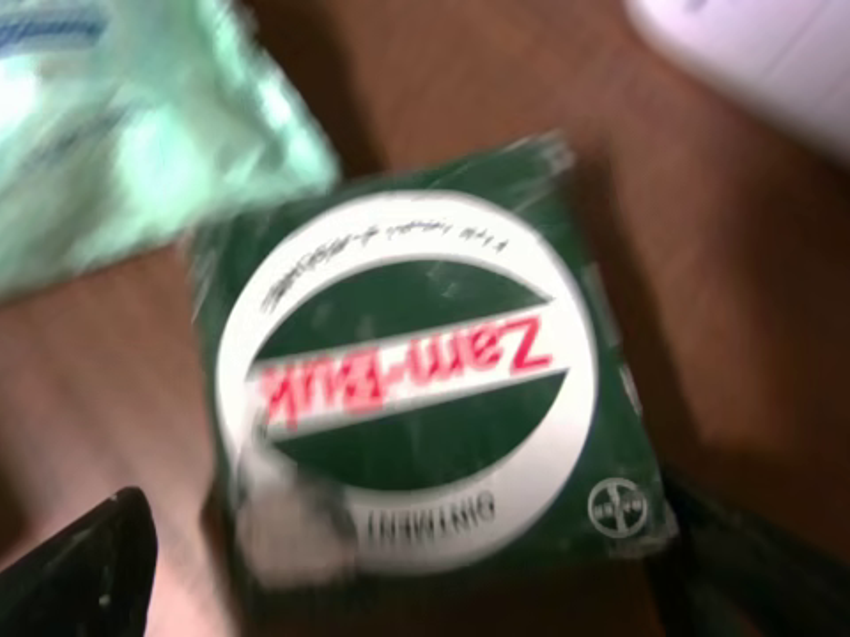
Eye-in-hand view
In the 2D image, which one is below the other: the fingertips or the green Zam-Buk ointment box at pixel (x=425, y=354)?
The fingertips.
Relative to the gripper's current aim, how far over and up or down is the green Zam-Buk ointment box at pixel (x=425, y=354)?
Right by 0.7 centimeters, up by 3.1 centimeters.
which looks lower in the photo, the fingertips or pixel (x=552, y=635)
Pixel (x=552, y=635).
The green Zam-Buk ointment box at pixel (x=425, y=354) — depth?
Around 8.4 centimeters.
